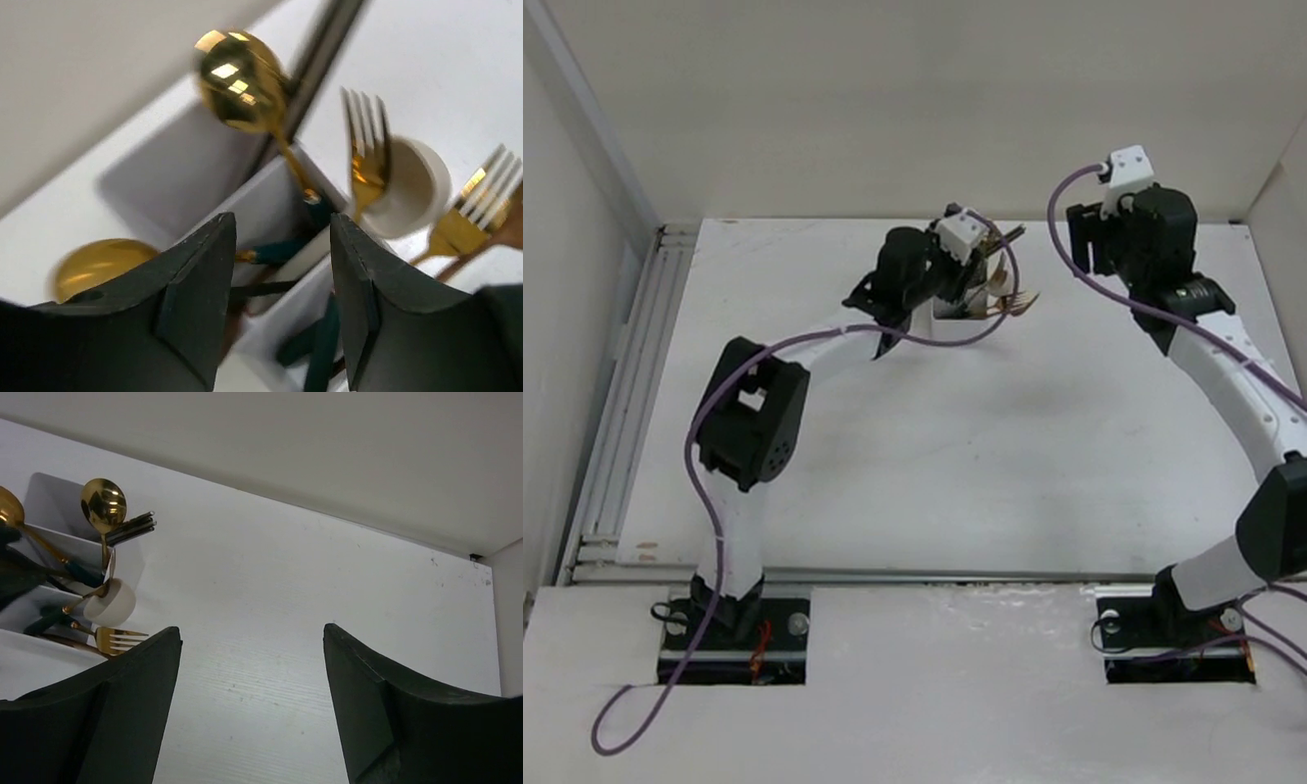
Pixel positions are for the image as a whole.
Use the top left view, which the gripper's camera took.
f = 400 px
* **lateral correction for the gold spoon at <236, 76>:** Left: 1.9 cm.
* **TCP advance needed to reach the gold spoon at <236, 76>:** 6.0 cm.
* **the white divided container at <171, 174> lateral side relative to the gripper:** Left.
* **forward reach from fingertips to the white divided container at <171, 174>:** 6.1 cm.
